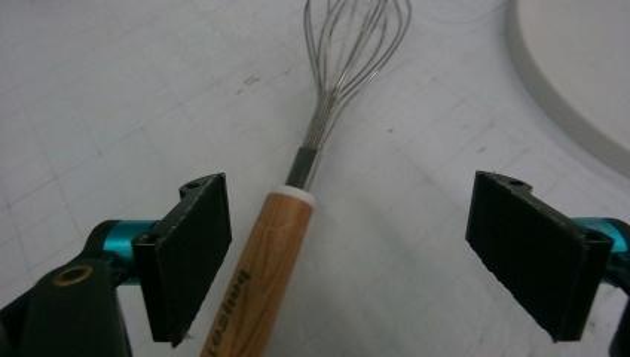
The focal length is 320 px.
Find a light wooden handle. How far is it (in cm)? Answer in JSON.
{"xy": [241, 329], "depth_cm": 10.3}
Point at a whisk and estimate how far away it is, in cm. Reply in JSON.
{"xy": [352, 45], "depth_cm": 18.9}
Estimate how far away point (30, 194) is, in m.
0.156
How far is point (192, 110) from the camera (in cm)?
17.4
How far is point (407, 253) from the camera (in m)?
0.133
